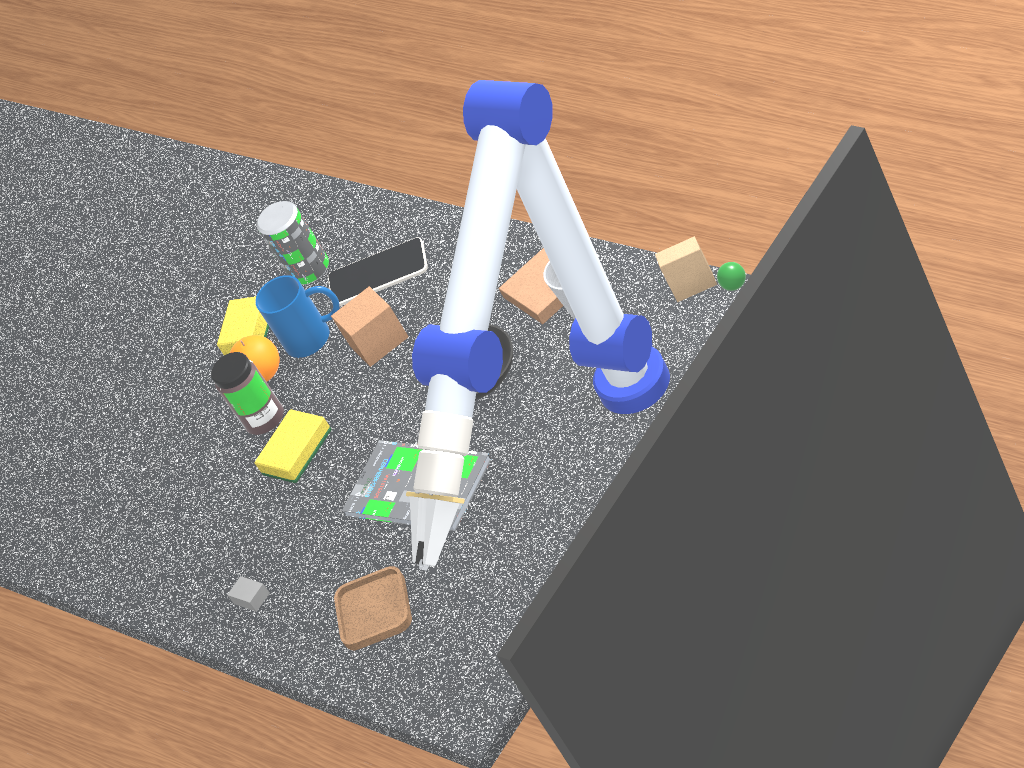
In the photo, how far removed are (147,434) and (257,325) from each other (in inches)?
8.95

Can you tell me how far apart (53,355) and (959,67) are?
1649 mm

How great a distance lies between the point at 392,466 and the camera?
4029 mm

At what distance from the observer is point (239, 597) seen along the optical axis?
396.5 cm

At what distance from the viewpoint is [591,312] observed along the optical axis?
3.83m

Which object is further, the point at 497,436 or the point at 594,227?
the point at 594,227

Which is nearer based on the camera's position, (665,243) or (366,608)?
(366,608)

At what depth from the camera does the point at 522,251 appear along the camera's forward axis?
4.23 meters

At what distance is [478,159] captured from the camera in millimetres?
3611

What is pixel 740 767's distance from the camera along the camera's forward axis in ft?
12.15

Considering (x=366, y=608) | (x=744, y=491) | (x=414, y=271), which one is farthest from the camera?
(x=414, y=271)

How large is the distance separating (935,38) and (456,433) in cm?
184.5

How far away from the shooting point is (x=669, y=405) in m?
3.43

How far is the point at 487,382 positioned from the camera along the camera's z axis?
3588 millimetres

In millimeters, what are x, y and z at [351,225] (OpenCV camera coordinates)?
(-243, -240, 4410)

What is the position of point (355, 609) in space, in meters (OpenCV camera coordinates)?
(-0.209, 0.301, 3.896)

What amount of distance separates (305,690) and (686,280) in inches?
30.31

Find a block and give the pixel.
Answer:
(248, 593)
